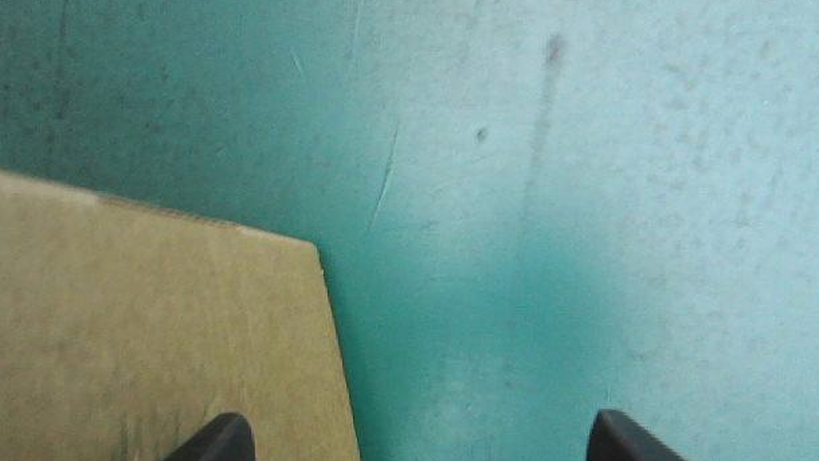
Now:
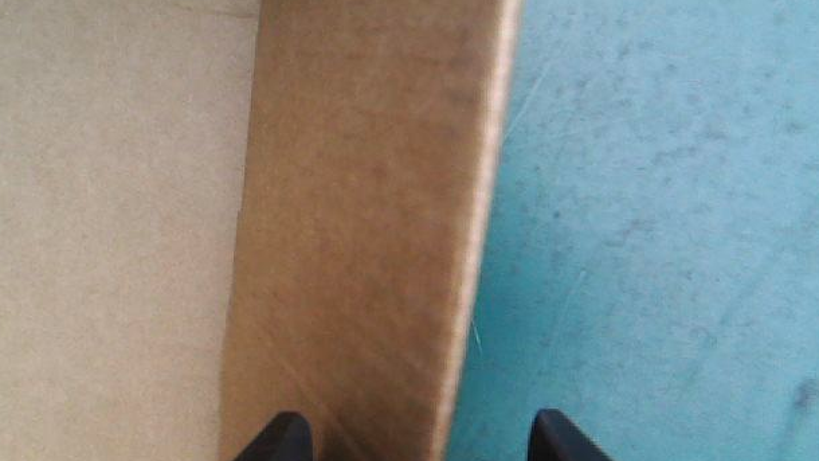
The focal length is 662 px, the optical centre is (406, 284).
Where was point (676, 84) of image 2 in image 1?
out of view
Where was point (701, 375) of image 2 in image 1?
[471, 52]
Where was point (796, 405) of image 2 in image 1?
[550, 59]
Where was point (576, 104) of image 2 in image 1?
out of view
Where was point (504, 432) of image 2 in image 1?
[331, 135]
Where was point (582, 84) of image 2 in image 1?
out of view
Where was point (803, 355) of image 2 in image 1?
[547, 16]
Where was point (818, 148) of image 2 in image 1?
out of view
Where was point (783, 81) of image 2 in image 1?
out of view
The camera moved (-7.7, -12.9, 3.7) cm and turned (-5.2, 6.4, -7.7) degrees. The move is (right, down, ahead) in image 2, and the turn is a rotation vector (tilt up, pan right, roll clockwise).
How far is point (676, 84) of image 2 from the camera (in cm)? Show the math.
In image 1: out of view, so can't triangulate
Depth by eye ~ 18.5 cm
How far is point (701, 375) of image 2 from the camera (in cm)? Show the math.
In image 1: (471, 52)
Lens distortion: small
Without the rotation = (471, 52) rotated by (5.2, -6.4, 7.7) degrees = (433, -9)
Parallax in y = -9 - 375 = -384 px
Pixels from centre = -9 - 284 = -293 px
Depth = (focal length * move down - pixels from centre * move ahead) / parallax = (662 * (-12.9) - (-293) * 3.7) / (-384) = (-8539.8 - (-1084.1)) / (-384) = -7455.7 / (-384) = 19.4 cm
